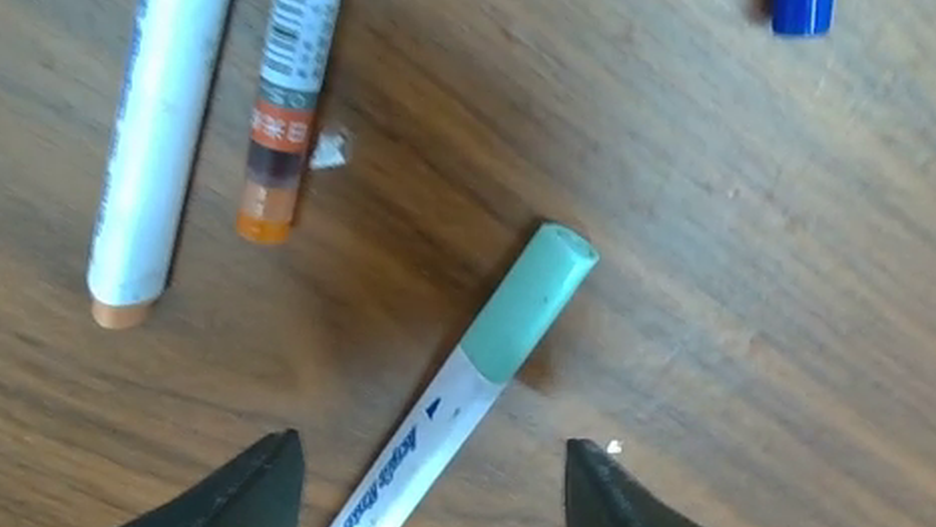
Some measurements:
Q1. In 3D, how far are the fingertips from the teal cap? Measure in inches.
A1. 1.5 inches

